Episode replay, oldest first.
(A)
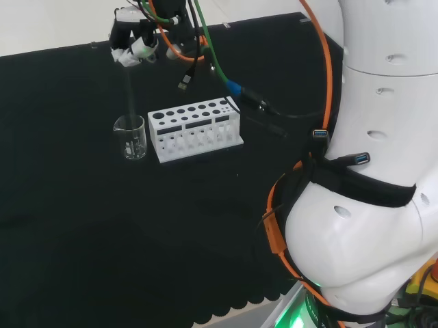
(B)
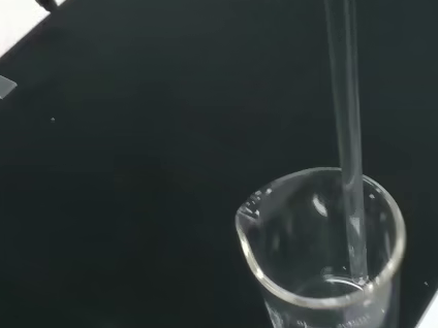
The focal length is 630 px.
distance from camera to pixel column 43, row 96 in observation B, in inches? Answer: 19.8 in
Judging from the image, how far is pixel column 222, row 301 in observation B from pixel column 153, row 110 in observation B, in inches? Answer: 6.7 in
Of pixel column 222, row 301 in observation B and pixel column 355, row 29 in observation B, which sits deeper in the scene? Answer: pixel column 355, row 29 in observation B
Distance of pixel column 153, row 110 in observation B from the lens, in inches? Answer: 18.4 in
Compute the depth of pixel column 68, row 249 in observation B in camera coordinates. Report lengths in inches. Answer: 16.0 in
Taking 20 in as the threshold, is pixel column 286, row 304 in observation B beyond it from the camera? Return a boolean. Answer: false
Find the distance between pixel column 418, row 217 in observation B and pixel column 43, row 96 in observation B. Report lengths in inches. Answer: 11.8 in
